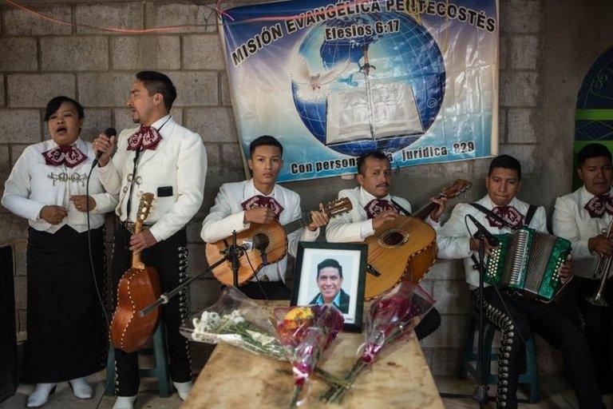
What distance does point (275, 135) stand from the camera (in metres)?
4.27

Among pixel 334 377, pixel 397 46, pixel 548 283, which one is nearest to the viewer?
pixel 334 377

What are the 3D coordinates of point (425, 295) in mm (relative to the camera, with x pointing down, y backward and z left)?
(344, -2430, -450)

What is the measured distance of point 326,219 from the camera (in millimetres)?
3520

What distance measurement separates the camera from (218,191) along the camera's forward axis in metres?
4.35

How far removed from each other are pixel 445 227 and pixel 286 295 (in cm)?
107

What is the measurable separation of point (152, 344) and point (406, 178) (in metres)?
2.03

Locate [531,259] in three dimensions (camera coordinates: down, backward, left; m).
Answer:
(0.30, -3.51, -1.22)

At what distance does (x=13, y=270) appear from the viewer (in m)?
4.41

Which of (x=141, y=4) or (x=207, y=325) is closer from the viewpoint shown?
(x=207, y=325)

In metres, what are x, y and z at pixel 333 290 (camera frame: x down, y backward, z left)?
(0.33, -2.46, -0.10)

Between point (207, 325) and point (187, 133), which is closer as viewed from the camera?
point (207, 325)

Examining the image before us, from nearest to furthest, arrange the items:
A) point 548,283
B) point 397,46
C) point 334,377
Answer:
point 334,377, point 548,283, point 397,46

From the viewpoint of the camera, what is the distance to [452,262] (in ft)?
14.3

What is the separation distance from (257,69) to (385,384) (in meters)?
2.66

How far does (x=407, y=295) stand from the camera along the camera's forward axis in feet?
7.76

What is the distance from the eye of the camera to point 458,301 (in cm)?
439

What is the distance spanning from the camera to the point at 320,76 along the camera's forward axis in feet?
13.8

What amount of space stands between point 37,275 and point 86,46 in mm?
1533

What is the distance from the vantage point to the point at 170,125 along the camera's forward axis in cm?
373

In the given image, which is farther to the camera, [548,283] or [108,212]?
[108,212]

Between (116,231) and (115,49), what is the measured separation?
1311mm

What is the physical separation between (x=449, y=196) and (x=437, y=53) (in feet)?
3.28
